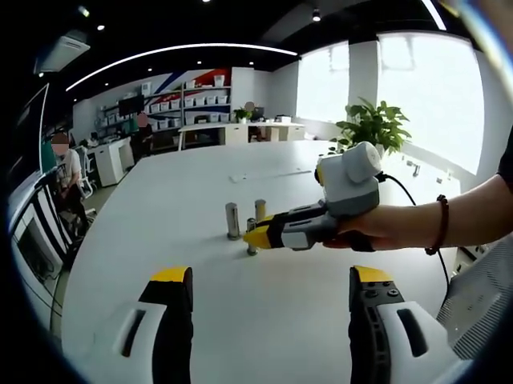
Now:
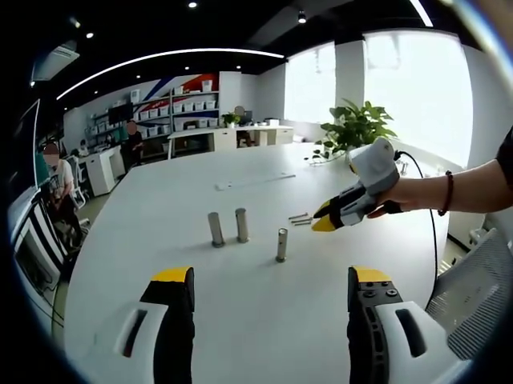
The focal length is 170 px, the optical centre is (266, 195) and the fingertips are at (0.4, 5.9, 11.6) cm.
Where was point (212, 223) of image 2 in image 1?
[229, 215]
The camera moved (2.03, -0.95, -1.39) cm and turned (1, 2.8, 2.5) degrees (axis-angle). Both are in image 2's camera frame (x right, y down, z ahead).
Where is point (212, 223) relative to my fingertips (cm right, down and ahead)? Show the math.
Match in image 1: (229, 215)
Lens distortion: small
Without the rotation = (229, 215) rotated by (-1, -2.8, -2.5) degrees = (221, 220)
Disparity in x = 221 - 212 = 9 px, too small to triangulate
Estimated depth ≈ 27.4 cm
Right of the camera ≈ -9.1 cm
Down from the camera ≈ 4.8 cm
From the fingertips = (right, down, depth) - fingertips = (-9.1, 4.8, 27.4) - (0.4, 5.9, 11.6) = (-9.5, -1.1, 15.8) cm
Would the fingertips close on that exact spot? no
